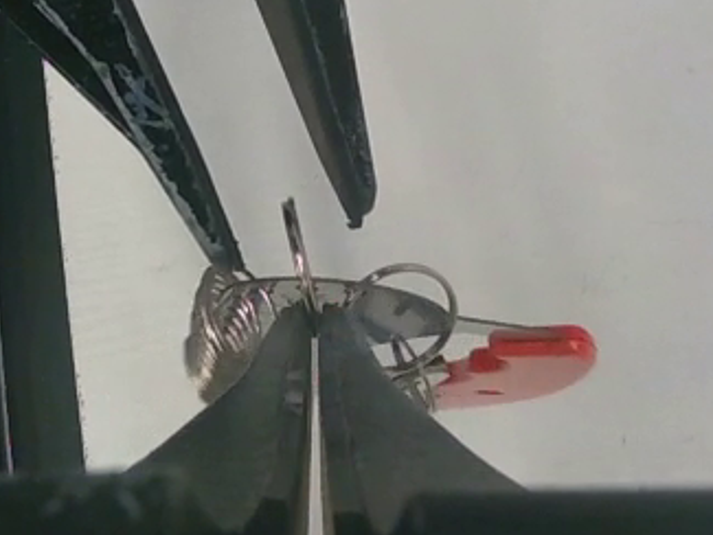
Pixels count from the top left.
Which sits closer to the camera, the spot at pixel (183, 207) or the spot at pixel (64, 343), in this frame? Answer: the spot at pixel (183, 207)
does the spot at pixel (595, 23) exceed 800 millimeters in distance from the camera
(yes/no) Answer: no
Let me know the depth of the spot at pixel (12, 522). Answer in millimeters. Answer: about 33 millimeters
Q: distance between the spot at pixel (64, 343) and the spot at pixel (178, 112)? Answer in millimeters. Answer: about 263 millimeters
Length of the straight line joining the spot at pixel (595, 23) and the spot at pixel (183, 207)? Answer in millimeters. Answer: about 327 millimeters
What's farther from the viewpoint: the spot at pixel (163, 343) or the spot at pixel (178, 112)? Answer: the spot at pixel (163, 343)
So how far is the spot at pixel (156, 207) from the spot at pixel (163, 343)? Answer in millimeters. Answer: about 62 millimeters
